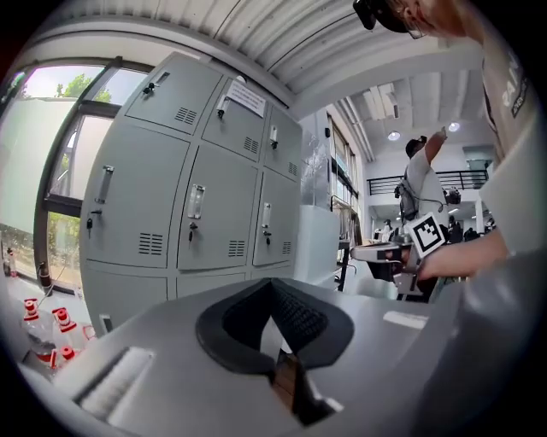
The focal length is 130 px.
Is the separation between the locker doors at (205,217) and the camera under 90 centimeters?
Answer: yes
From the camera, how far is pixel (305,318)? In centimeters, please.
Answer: 7
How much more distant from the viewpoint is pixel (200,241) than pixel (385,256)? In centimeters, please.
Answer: 19
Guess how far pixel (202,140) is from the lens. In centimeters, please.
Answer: 39
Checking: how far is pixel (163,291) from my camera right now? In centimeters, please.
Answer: 30
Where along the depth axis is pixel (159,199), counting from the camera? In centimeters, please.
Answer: 31
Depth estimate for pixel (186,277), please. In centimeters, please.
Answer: 35
